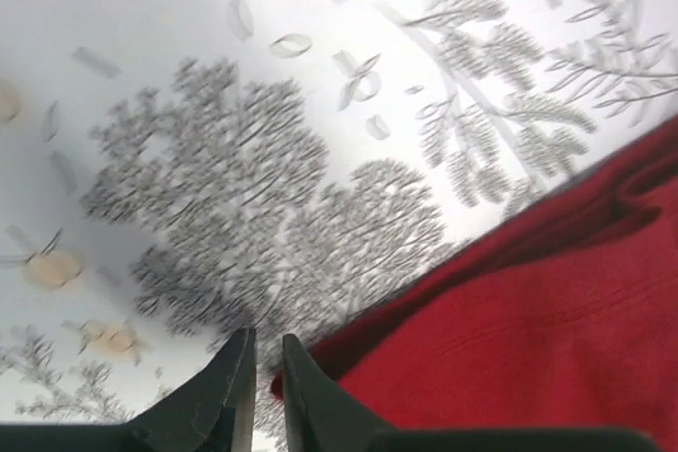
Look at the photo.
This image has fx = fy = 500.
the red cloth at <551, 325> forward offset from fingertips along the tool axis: 9 mm
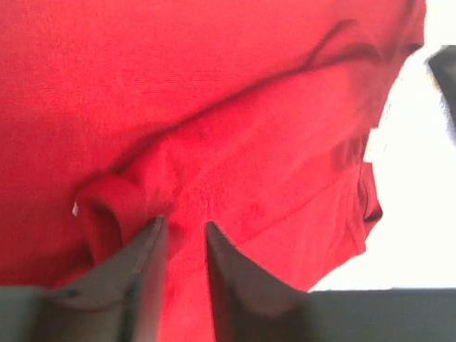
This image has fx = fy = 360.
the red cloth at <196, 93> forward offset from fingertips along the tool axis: 46 mm
